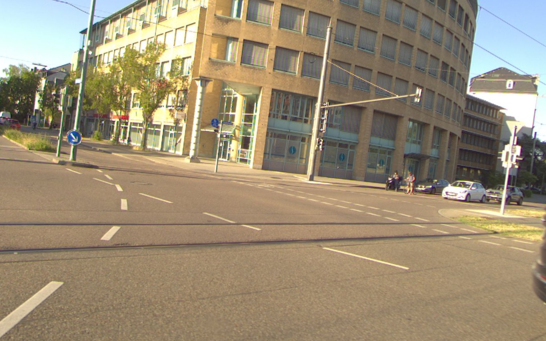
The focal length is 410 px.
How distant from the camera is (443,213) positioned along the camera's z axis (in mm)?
18127

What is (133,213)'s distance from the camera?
838cm

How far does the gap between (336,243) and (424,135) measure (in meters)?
42.3

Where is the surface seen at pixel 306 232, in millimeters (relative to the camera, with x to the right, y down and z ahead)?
(712, 1296, 9136)

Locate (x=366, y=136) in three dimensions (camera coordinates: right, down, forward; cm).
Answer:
(889, -312, 4021)

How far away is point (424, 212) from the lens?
1788 centimetres

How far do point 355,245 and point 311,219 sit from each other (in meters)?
2.85

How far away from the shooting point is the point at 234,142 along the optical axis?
4228 cm

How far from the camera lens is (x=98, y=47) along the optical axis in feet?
238

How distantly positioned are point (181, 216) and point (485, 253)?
6665mm

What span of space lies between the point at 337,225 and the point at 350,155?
30.6m

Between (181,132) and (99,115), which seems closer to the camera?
(181,132)

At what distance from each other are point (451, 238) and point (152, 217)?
780 cm

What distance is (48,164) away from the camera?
54.0ft

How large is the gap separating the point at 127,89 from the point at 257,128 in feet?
70.9

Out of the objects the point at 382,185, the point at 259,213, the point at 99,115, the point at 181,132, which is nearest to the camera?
the point at 259,213

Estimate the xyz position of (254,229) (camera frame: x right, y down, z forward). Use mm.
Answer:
(-385, 1156, 8432)

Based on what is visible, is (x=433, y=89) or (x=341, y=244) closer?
(x=341, y=244)

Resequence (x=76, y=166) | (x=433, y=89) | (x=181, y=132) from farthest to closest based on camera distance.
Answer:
(x=181, y=132) → (x=433, y=89) → (x=76, y=166)

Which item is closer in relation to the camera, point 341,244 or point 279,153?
point 341,244

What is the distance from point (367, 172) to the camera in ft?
137

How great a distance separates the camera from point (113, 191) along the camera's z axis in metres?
11.2

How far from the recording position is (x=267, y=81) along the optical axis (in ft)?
115
